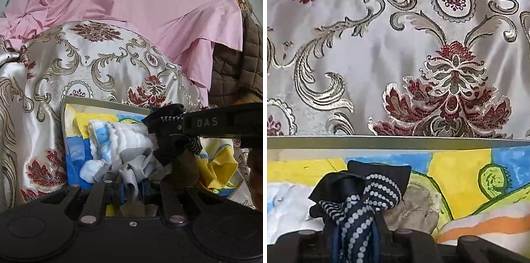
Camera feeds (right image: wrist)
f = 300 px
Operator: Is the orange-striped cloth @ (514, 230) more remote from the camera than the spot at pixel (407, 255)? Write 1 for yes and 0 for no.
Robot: 1
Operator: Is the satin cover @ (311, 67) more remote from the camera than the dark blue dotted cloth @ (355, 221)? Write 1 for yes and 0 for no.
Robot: 1
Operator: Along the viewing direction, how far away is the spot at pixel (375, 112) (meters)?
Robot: 0.329 meters from the camera.
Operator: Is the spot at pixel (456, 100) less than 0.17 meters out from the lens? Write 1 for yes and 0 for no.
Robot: 0
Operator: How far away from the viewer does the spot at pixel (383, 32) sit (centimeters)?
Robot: 35.0 centimeters, roughly.
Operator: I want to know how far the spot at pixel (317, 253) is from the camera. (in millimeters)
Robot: I'd say 86 millimeters.
